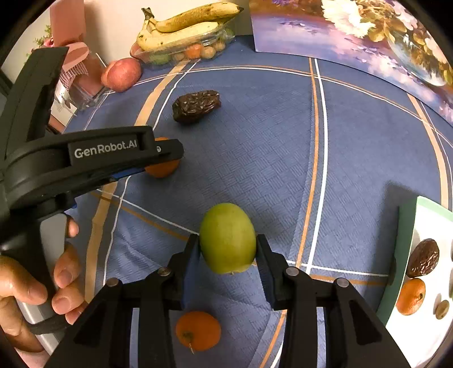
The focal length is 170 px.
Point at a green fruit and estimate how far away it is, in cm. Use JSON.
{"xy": [228, 238], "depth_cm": 9.9}
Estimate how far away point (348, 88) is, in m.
0.151
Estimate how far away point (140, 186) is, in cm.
17.0
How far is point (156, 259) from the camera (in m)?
0.142
